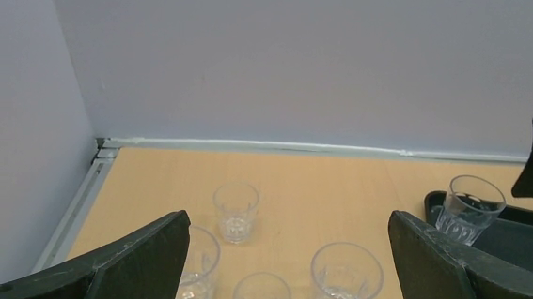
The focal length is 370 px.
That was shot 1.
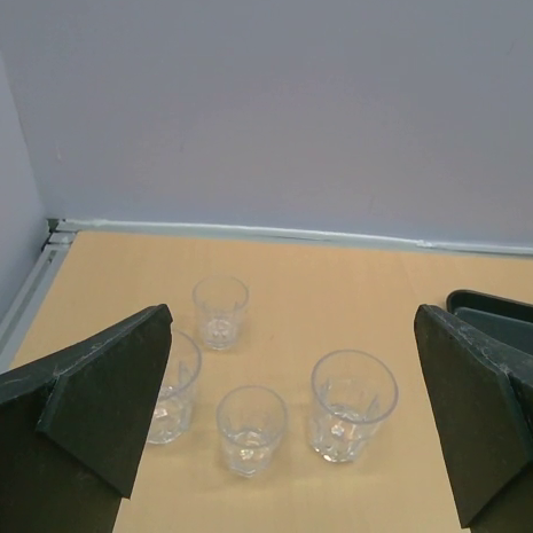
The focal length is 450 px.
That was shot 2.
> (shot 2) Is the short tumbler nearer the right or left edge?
right
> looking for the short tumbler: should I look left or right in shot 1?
right
